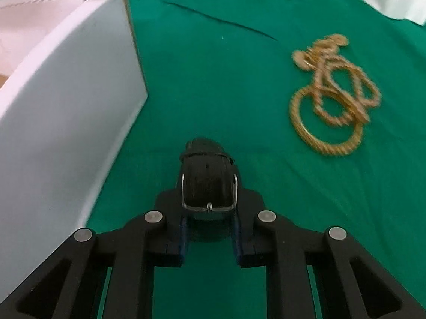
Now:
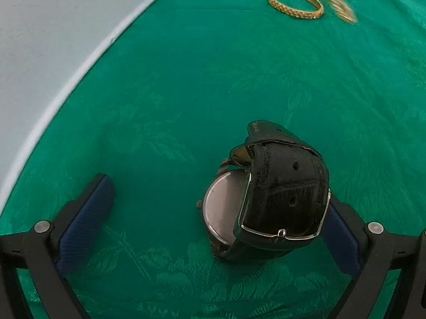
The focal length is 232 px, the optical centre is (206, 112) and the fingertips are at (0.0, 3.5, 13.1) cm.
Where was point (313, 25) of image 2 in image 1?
[348, 169]
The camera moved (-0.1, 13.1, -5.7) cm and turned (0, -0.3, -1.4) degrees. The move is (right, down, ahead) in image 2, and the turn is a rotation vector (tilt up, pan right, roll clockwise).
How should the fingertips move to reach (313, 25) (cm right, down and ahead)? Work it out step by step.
Same point in image 1: (348, 169)
Lens distortion: too large to triangulate
Depth ≈ 20.1 cm
Right of the camera ≈ 10.5 cm
Down from the camera ≈ -8.6 cm
Offset = (right, down, depth) - fingertips = (10.5, -8.6, 20.1) - (0.0, 3.5, 13.1) = (10.5, -12.1, 7.0) cm
If I closed now, would that point be between the fingertips? no
